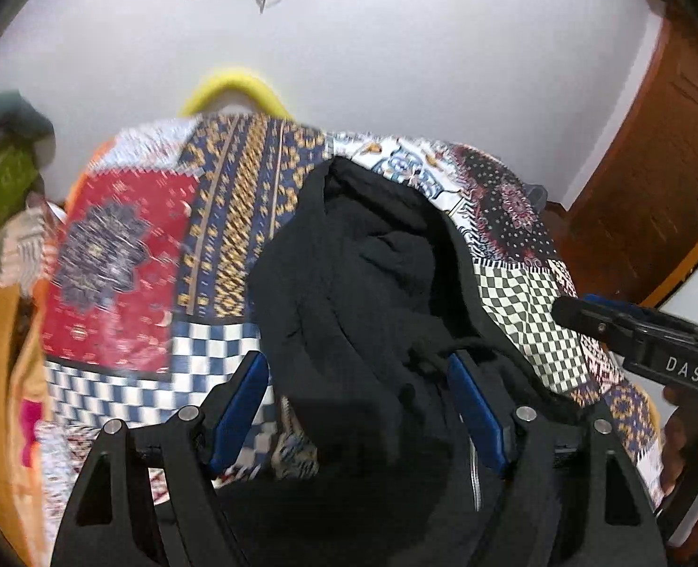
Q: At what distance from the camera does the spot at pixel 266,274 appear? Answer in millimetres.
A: 230 mm
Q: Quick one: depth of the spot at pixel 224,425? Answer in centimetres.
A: 6.8 cm
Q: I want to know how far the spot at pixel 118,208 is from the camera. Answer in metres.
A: 0.209 m
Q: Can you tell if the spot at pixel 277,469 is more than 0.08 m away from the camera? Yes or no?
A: yes
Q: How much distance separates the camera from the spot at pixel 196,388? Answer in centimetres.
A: 19.0 cm
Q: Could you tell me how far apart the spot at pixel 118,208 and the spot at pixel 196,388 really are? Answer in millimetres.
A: 188 mm
